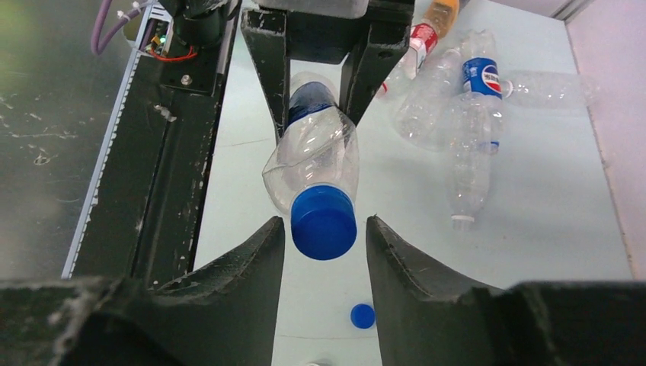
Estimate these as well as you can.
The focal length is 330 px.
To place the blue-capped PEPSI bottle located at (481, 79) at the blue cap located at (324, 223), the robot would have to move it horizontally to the left in the image.
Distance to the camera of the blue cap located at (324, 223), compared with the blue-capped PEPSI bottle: closer.
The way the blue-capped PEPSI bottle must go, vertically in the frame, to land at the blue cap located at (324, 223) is down.
